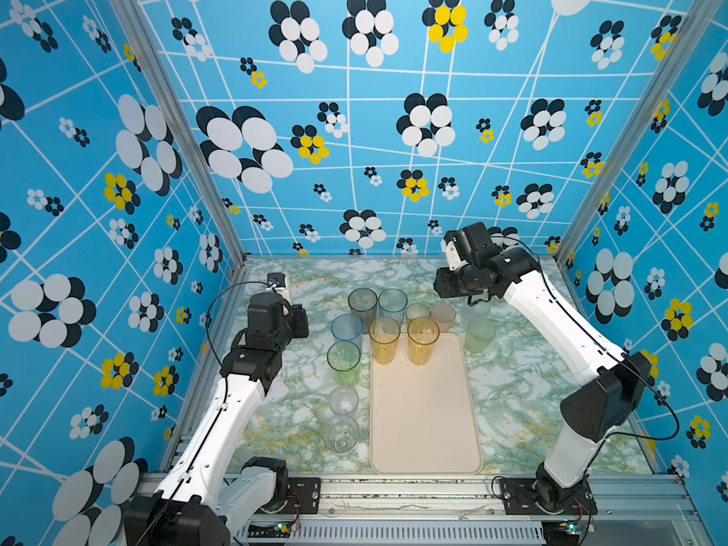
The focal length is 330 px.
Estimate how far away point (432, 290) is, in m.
1.134
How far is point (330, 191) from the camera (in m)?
1.068
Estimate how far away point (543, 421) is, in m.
0.857
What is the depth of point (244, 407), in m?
0.498
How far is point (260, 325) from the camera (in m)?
0.580
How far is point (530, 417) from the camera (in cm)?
86.5
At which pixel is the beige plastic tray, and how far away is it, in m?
(422, 417), 0.857 m
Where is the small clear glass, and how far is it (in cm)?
(343, 399), 89.0 cm
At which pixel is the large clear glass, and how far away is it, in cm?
(341, 432), 83.8 cm
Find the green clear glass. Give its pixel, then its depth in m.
(343, 362), 0.836 m
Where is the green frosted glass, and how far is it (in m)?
(477, 343), 0.977 m
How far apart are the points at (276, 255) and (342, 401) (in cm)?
64.3
